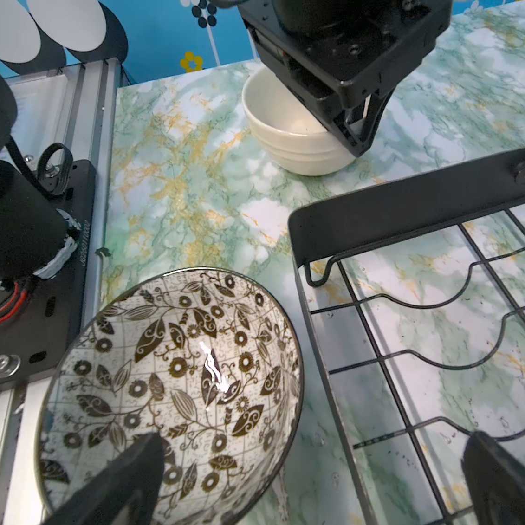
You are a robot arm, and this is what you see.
### Tell me whether the jaws would still fall short of the patterned bowl at <179, 385> once pushed 10cm along their axis.
Nope.

### How far laterally do the gripper fingers have to travel to be aligned with the patterned bowl at <179, 385>?
Left: 7.7cm.

